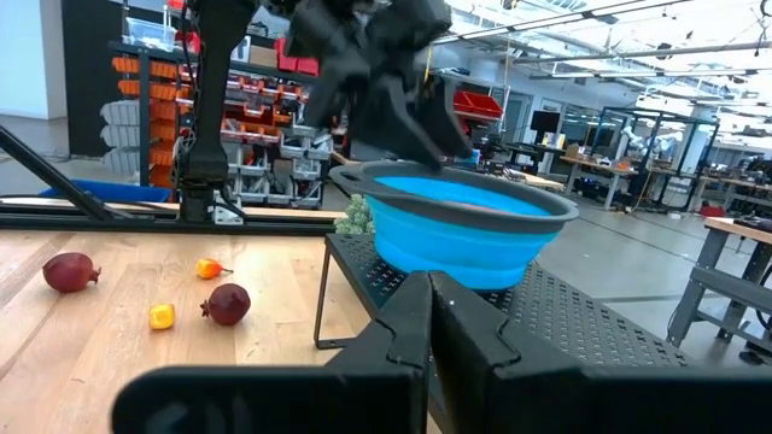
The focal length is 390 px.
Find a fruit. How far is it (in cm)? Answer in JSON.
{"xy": [68, 269], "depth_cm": 46.5}
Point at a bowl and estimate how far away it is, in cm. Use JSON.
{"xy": [467, 223], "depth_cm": 27.1}
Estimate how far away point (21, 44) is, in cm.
416.4
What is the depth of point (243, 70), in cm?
223.5
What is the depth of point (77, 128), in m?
3.90
